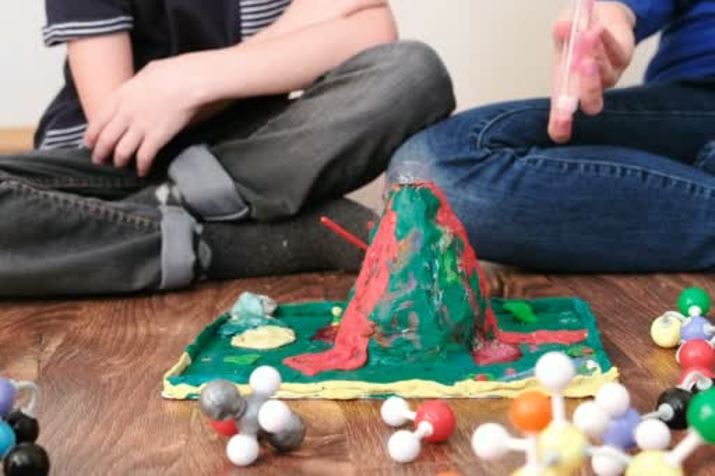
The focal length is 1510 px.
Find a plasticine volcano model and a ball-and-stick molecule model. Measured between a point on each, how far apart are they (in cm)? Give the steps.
Plasticine volcano model: at (400, 325), depth: about 99.2 cm
Ball-and-stick molecule model: at (252, 416), depth: about 86.4 cm
Gap across the image: about 9.4 cm
Depth gap = 99.2 - 86.4 = 12.8 cm
Distance = sqrt(gap across the image^2 + depth gap^2) = sqrt(9.4^2 + 12.8^2) = 15.9 cm
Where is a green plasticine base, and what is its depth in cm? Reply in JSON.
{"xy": [386, 370], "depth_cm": 98.6}
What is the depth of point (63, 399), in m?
0.983
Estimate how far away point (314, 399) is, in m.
0.956
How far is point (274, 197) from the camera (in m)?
1.368
